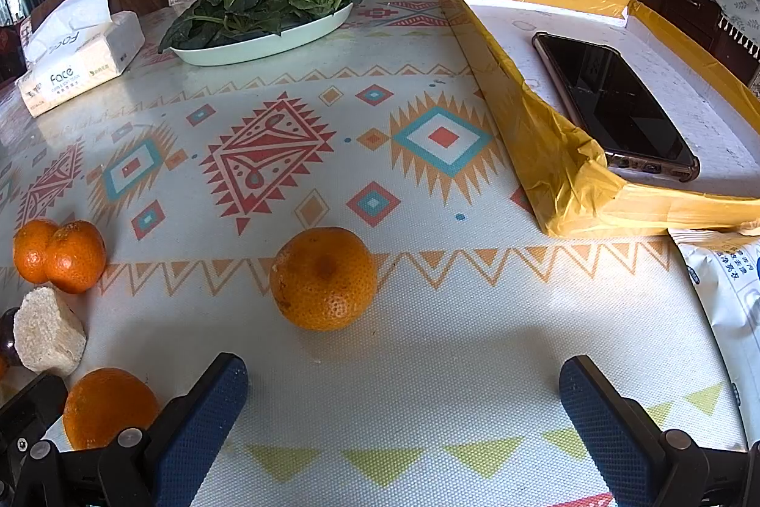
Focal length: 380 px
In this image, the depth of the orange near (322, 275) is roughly 0.101 m.
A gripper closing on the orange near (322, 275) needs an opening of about 0.031 m.
